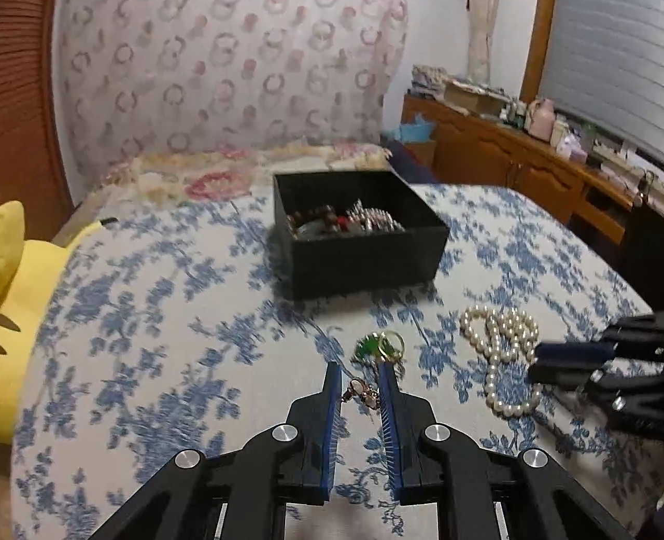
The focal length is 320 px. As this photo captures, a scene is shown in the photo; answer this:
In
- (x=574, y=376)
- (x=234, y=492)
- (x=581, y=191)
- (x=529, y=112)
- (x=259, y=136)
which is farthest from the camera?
(x=259, y=136)

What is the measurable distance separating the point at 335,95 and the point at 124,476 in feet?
7.331

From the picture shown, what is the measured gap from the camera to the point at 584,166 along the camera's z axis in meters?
1.102

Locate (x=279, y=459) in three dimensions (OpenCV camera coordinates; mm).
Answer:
(-13, 45, 66)

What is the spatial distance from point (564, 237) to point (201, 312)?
1.559 ft

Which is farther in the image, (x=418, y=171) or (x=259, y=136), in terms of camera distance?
(x=259, y=136)

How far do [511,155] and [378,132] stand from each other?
3.595 feet

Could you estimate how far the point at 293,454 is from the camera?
70mm

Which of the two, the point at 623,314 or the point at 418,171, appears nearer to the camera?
the point at 623,314

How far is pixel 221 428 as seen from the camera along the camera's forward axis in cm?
16.3

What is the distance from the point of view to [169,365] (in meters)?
0.193

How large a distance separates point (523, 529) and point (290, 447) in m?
0.060

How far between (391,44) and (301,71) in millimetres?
647

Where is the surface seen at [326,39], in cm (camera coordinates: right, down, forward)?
(-7.4, -149.5, 167.5)

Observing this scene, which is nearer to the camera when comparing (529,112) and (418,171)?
(418,171)

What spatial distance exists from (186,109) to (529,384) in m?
2.134

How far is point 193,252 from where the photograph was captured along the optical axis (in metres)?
0.292

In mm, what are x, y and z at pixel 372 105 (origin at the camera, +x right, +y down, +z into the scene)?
(266, -1176, 2040)

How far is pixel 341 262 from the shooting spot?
9.21 inches

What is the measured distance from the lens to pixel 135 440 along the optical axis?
0.147 meters

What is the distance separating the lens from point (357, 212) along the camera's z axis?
1.091 feet

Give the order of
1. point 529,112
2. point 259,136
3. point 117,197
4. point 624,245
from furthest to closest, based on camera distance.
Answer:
1. point 259,136
2. point 529,112
3. point 117,197
4. point 624,245

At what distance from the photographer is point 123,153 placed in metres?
1.655
